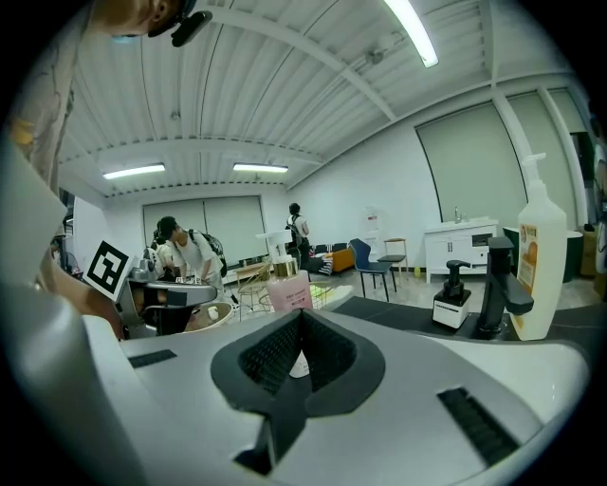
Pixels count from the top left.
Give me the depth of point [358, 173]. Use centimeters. ~285.4 centimeters
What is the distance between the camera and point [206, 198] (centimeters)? ~358.5 centimeters
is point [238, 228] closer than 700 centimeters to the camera yes
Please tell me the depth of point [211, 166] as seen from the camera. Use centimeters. ~276.7 centimeters
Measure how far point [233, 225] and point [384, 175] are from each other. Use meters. ~4.080 meters
